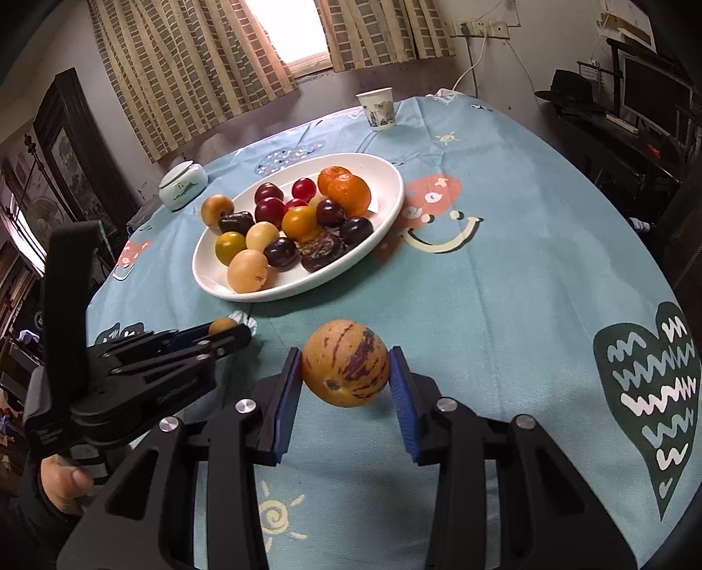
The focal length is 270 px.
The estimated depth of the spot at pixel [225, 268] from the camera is 0.290 metres.
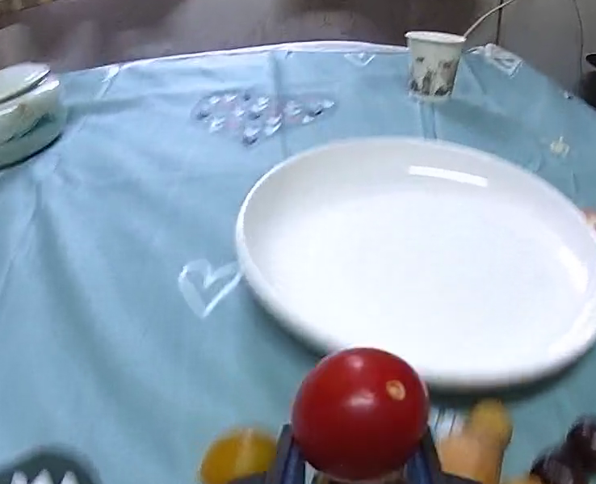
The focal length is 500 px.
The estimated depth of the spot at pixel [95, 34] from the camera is 1.073 metres.
